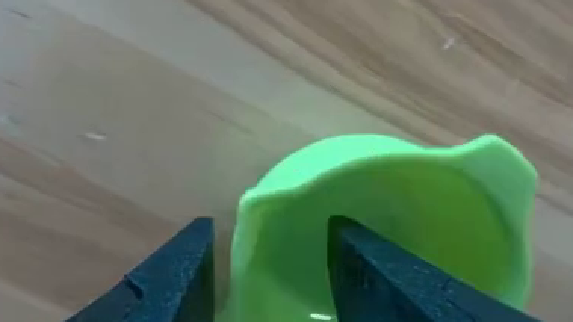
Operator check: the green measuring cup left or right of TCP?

right

